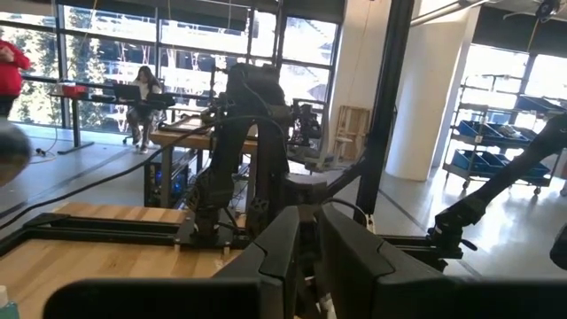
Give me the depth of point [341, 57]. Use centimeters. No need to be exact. 414cm
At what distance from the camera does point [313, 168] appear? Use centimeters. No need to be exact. 295cm
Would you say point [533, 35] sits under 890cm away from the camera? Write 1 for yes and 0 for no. 1
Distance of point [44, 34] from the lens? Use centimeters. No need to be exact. 365cm
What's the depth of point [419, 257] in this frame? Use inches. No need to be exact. 28in
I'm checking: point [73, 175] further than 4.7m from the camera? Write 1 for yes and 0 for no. 0
